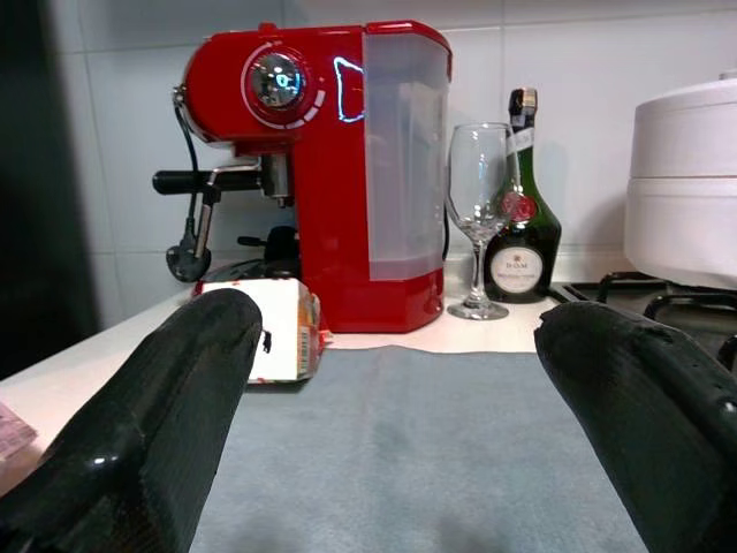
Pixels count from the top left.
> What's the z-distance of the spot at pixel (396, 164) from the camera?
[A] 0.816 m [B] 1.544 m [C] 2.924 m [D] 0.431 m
D
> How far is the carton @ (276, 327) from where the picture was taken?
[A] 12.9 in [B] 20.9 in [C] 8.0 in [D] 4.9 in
A
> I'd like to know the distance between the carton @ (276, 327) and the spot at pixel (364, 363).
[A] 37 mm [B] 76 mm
B
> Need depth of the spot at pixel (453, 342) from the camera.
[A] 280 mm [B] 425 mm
B
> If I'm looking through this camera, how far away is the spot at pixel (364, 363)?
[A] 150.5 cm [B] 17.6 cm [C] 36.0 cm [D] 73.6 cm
C
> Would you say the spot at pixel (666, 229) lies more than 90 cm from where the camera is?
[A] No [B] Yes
A
